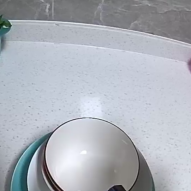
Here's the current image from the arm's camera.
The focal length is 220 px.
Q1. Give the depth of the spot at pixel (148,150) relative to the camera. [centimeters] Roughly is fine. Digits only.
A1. 29

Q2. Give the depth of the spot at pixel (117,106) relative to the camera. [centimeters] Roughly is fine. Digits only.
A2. 34

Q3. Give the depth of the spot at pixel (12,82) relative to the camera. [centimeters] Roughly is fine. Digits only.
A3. 32

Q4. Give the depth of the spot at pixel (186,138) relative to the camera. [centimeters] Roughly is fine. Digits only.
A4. 33

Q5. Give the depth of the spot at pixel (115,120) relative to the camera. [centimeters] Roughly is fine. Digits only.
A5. 32

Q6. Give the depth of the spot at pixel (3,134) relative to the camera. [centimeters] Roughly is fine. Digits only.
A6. 25

